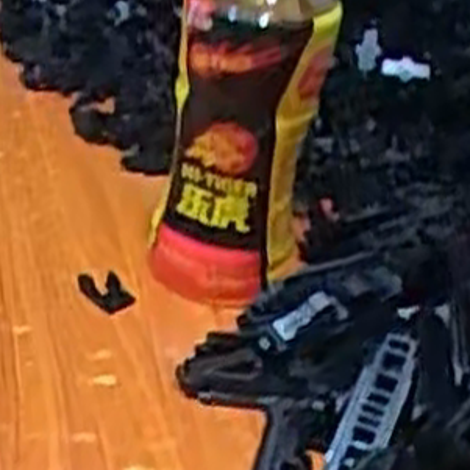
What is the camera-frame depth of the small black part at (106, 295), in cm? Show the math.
Edges: (82, 273), (115, 313)
Real size parallel to the image plane ≈ 2.5 cm
Apparent size = √((115 - 82)² + (313 - 273)²) = 52 px
Focal length ≈ 1230 px
Distance = focal length × real size / apparent size = 1230 × 2.5 / 52 = 59.1 cm
